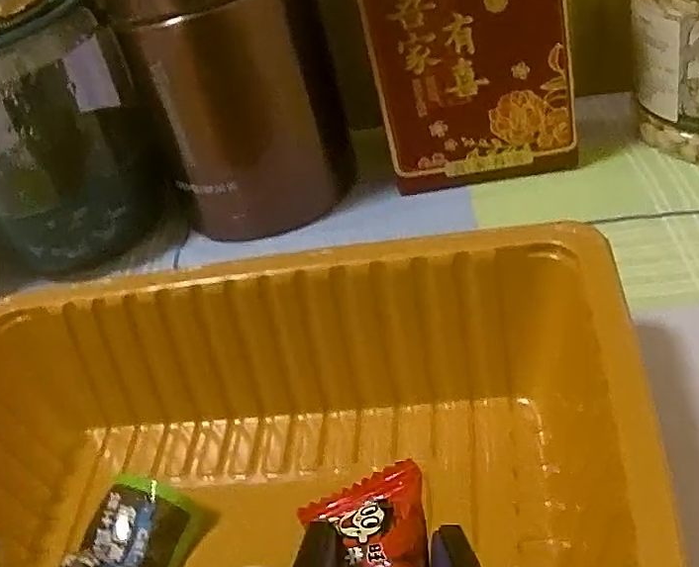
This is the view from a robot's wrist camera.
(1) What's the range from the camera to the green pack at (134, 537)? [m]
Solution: 0.250 m
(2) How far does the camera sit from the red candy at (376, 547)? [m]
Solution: 0.131 m
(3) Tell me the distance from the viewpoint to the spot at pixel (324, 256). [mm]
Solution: 281 mm
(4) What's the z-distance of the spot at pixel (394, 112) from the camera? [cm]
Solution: 38.7 cm
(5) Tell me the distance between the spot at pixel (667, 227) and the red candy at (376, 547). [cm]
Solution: 28.6 cm
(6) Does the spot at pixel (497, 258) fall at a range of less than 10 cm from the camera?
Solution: No
